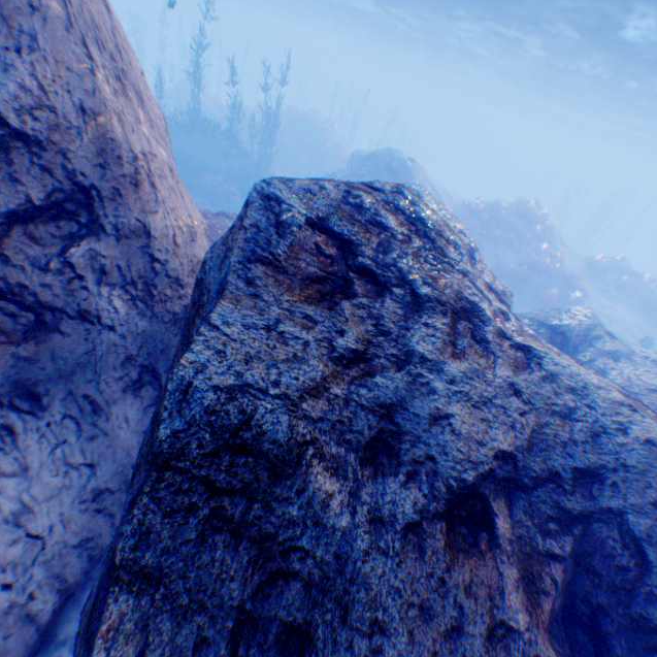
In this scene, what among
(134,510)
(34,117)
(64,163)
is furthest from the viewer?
(64,163)

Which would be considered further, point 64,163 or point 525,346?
point 525,346

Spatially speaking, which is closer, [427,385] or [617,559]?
[427,385]

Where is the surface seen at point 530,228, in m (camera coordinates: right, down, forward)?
(13.51, -6.69, 22.01)

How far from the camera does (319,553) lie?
2.47 m

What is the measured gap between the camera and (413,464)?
9.63ft

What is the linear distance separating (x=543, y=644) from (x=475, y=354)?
8.60 feet

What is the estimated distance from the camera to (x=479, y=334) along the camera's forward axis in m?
3.79

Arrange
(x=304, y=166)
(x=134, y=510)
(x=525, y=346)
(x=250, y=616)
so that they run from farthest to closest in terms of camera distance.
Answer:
(x=304, y=166) > (x=525, y=346) > (x=250, y=616) > (x=134, y=510)

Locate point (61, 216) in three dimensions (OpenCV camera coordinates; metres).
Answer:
(-2.74, -1.16, 3.39)

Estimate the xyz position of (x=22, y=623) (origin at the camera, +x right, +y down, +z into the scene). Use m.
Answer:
(-2.83, 2.72, 3.06)

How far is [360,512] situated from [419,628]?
37.0 inches

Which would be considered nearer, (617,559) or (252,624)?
(252,624)

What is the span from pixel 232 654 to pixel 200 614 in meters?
0.36

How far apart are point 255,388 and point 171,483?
0.80 meters

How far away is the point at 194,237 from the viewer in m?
4.80

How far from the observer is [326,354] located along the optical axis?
2.81m

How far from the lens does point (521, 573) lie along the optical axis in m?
3.11

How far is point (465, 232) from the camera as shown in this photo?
6.71 m

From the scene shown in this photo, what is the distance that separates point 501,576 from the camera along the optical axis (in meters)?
2.90

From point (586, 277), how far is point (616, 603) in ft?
83.9

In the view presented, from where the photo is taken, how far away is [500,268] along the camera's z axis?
2078 centimetres

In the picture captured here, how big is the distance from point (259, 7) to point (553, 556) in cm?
6276
